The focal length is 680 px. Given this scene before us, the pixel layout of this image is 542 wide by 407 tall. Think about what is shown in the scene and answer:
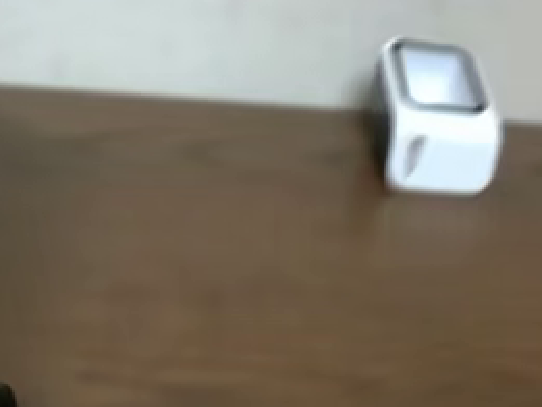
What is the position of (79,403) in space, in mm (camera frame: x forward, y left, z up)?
(324, 87, -92)

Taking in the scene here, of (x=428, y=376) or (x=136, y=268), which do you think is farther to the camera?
(x=136, y=268)

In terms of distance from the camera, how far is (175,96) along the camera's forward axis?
24.51 inches

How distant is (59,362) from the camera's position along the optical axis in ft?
1.129

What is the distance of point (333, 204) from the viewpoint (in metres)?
0.502

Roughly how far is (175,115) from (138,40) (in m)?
0.071

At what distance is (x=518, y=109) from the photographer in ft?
2.190

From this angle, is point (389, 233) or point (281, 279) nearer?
point (281, 279)

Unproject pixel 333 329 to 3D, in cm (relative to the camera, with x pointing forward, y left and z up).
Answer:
(38.5, -3.6, -7.1)

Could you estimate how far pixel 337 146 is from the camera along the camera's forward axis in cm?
58.4

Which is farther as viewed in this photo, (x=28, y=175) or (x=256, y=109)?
(x=256, y=109)

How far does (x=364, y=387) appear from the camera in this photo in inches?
13.78

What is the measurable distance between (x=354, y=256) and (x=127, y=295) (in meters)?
0.147

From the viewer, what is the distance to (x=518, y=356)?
1.253ft

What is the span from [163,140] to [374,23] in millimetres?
218

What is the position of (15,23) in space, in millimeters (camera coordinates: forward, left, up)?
(574, 207, 148)

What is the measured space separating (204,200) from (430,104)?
0.621 feet

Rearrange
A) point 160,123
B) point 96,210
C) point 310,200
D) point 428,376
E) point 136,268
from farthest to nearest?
point 160,123
point 310,200
point 96,210
point 136,268
point 428,376

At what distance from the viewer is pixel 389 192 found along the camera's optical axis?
0.527 meters

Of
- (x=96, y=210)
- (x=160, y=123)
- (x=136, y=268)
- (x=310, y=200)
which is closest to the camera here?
(x=136, y=268)

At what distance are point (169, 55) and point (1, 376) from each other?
343 mm

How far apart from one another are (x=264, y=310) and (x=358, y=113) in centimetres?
30.9

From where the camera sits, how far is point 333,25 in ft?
1.971
